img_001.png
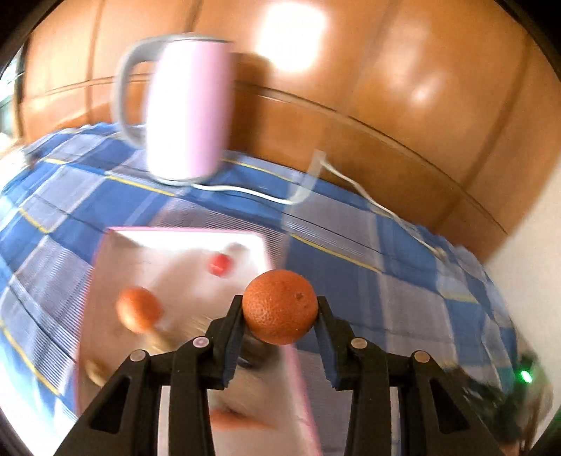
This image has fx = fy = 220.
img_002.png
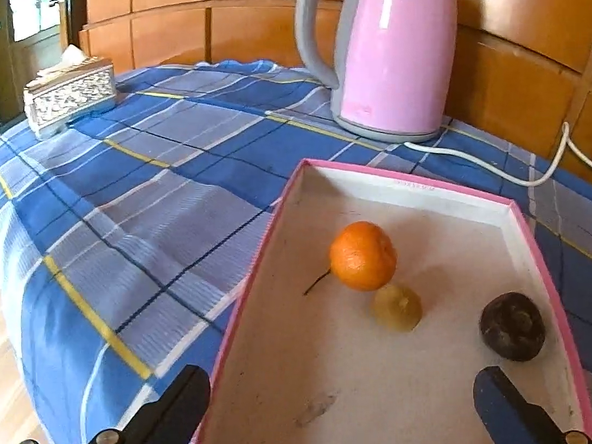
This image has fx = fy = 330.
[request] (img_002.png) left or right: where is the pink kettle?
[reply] Right.
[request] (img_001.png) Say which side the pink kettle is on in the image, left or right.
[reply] Left.
